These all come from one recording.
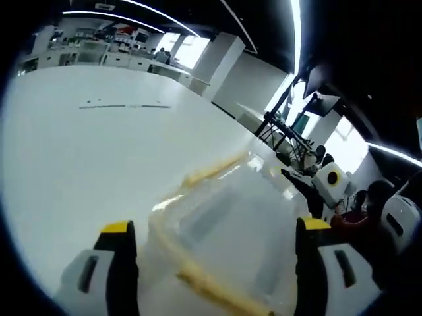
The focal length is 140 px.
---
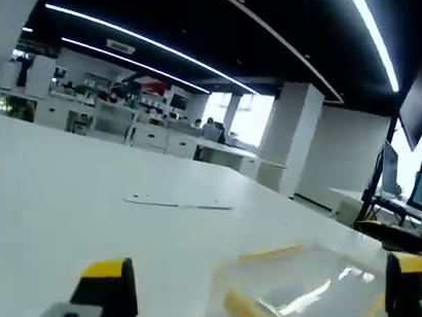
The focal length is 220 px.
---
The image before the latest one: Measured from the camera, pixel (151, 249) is 4.1 in away.
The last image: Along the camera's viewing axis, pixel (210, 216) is 19.2 in out.
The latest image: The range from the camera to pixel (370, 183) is 31.2 in.
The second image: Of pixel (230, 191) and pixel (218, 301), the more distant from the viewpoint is pixel (230, 191).
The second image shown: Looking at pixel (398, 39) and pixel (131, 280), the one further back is pixel (398, 39).
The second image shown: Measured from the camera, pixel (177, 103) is 217.3 in away.
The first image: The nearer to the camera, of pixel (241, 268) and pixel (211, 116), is pixel (241, 268).
